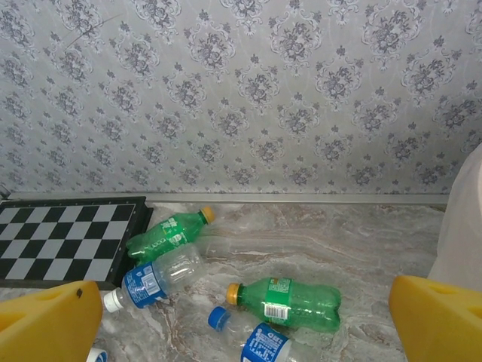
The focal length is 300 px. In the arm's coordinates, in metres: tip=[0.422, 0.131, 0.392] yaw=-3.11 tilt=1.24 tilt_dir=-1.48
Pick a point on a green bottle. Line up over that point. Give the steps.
Green bottle: pixel (290, 302)
Going straight down, the gripper lands: below the picture
Gap right in the picture ≈ 0.008 m
Gap up in the picture ≈ 0.124 m
Picture right, in the arm's axes = (cos(yaw), sin(yaw)) = (cos(-3.11), sin(-3.11)) = (-1.000, -0.032)
Picture up, in the arm's axes = (-sin(yaw), cos(yaw)) = (0.032, -1.000)
Move = gap right · picture right + gap up · picture up = 0.008 · (-1.000, -0.032) + 0.124 · (0.032, -1.000) = (-0.004, -0.124) m
New position = tip + move = (0.422, 0.131) + (-0.004, -0.124) = (0.418, 0.007) m
Distance to move = √((-0.004)² + (-0.124)²) = 0.124 m
Lined up before the move (within 0.02 m)? 0.124 ≥ 0.02, so no
